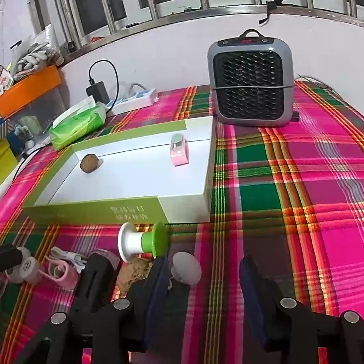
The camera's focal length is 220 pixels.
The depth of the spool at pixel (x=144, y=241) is 0.16 metres.
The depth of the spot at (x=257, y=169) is 0.23 metres.
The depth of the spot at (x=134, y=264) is 0.14 metres.
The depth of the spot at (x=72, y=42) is 0.57 metres.
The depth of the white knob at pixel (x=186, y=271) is 0.14 metres.
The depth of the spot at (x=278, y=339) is 0.05 metres.
